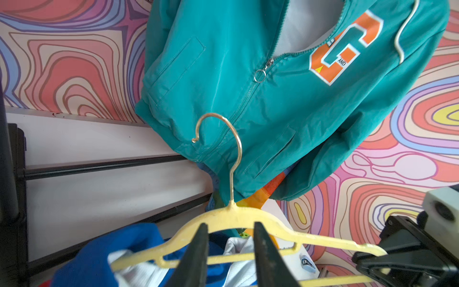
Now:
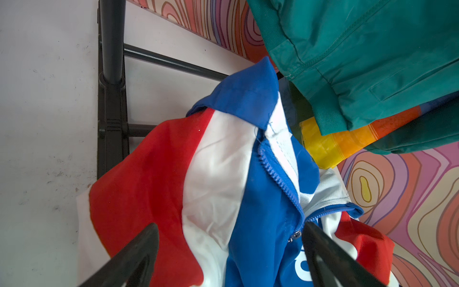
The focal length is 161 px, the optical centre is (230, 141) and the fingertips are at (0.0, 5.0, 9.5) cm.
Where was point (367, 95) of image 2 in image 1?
[245, 176]
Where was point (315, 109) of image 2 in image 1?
[220, 184]
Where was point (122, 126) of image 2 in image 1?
[19, 270]
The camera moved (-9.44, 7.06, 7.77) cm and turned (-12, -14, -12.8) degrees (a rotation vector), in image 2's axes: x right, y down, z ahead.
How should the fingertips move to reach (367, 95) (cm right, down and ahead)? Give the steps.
Same point in image 1: (245, 176)
Lens distortion: small
With the camera's turn undone = (245, 176) rotated by (12, 14, 12.8) degrees = (281, 150)
Shift in x = 281 − 367 = -86 px
Pixels from centre = 281 − 230 = 51 px
Depth = (focal length × move right − pixels from centre × move ahead) / shift = (161 × (-9.44) − 51 × 7.77) / (-86) = (-1519.84 − 396.27) / (-86) = -1916.11 / (-86) = 22.3 cm
Right of the camera ≈ 19.1 cm
Down from the camera ≈ -5.9 cm
Offset = (right, down, depth) − fingertips = (19.1, -5.9, 22.3) − (0.0, 5.0, 9.5) = (19.1, -10.9, 12.8) cm
Would closing now pinch that exact spot? no
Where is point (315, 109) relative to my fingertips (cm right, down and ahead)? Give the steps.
Same point in image 1: (220, 184)
Lens distortion: small
With the camera's turn undone = (220, 184) rotated by (12, 14, 12.8) degrees = (254, 151)
Shift in x = 254 − 315 = -61 px
Pixels from centre = 254 − 230 = 24 px
Depth = (focal length × move right − pixels from centre × move ahead) / shift = (161 × (-9.44) − 24 × 7.77) / (-61) = (-1519.84 − 186.48) / (-61) = -1706.32 / (-61) = 28.0 cm
Right of the camera ≈ 14.8 cm
Down from the camera ≈ -5.1 cm
Offset = (right, down, depth) − fingertips = (14.8, -5.1, 28.0) − (0.0, 5.0, 9.5) = (14.8, -10.1, 18.5) cm
Would closing now pinch that exact spot? no
